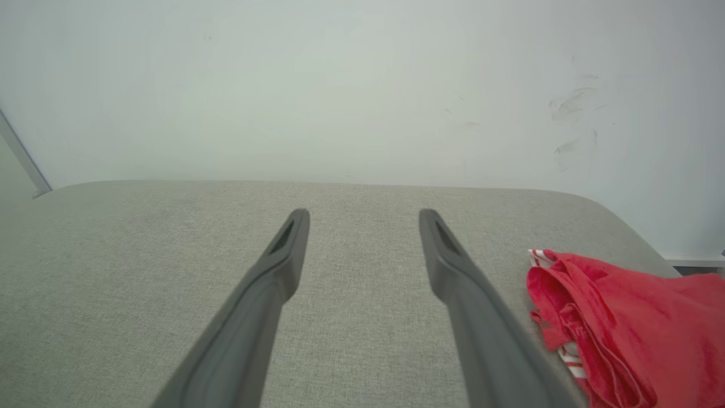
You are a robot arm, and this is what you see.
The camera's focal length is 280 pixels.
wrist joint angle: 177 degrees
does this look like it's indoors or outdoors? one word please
indoors
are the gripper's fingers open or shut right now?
wide open
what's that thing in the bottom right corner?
it's a bunched-up piece of red cloth.
Give the depth of pixel (593, 136) relative to the camera. (Unit: m) Just the number.
0.560
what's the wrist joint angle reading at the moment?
the wrist joint angle is 177 degrees.
What's the distance from my viewpoint to pixel (605, 219), in m? Just the number.
0.404
Compare the depth of the garment at (634, 328) and pixel (316, 207). Which is farther?
pixel (316, 207)
